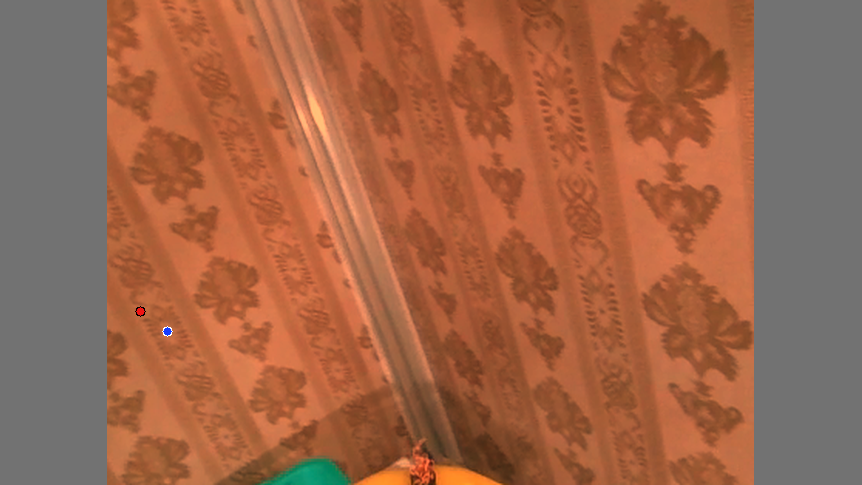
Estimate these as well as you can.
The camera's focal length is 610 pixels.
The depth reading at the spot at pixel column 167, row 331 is 23 in.
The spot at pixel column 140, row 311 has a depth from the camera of 22 in.
